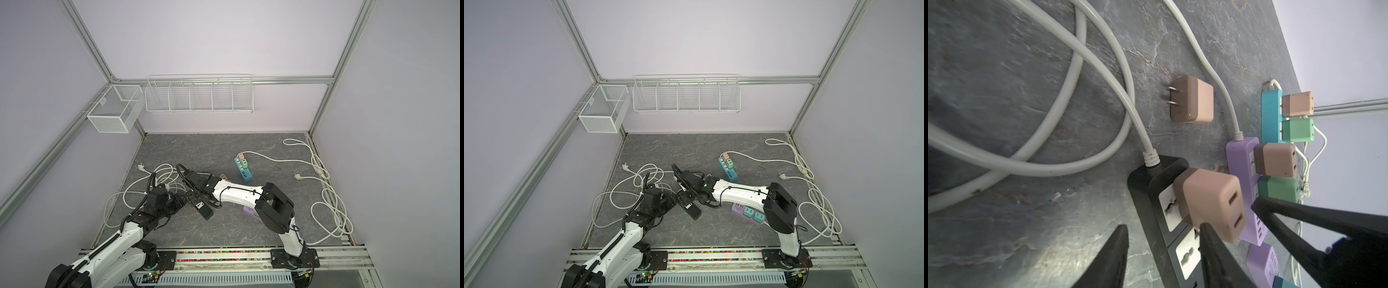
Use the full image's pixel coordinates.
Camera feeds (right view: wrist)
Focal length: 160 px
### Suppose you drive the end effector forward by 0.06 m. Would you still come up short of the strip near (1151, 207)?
no

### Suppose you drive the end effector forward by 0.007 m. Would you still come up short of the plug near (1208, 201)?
yes

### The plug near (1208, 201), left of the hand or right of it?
right

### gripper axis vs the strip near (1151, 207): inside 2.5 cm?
yes

